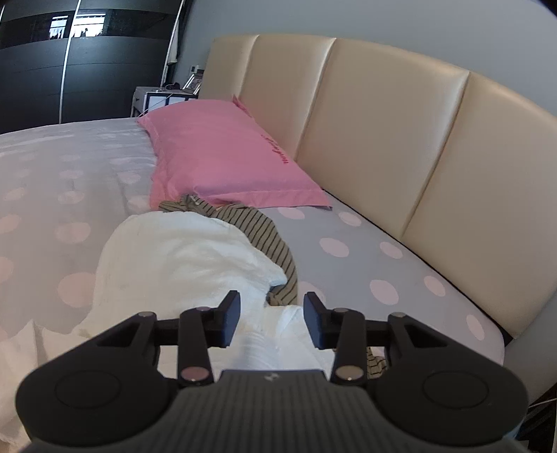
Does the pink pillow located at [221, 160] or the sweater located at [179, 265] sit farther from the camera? the pink pillow
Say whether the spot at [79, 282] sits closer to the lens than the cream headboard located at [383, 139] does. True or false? true
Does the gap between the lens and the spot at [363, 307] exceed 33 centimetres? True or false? true
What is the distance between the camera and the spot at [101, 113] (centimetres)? approx. 168.4 centimetres
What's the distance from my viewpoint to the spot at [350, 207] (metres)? approx. 0.803 metres
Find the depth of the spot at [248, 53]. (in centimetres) approx. 103.3 centimetres
